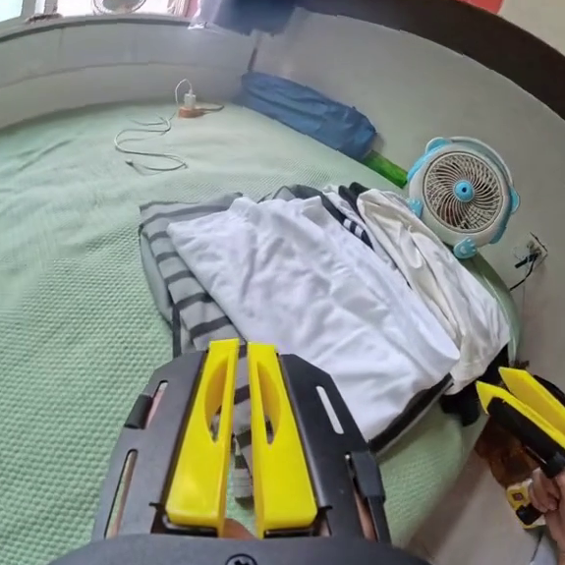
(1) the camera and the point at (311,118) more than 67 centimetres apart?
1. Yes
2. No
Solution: 1
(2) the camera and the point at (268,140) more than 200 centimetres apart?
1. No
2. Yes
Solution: 1
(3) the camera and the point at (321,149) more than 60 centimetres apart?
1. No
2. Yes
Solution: 2
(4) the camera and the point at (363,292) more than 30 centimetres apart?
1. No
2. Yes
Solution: 2
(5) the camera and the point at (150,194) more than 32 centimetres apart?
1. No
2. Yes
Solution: 2
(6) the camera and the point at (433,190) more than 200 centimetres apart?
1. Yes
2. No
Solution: 2
